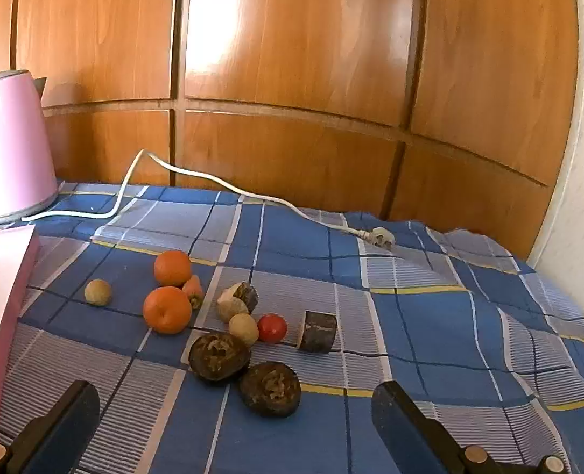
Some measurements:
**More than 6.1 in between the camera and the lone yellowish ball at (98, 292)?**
yes

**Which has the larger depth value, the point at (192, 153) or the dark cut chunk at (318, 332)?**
the point at (192, 153)

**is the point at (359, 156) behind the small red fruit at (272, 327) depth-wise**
yes

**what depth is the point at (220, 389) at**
8 in

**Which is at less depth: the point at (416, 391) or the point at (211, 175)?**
the point at (416, 391)

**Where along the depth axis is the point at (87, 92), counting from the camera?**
19 in

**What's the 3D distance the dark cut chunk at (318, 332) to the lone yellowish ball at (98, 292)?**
8 in

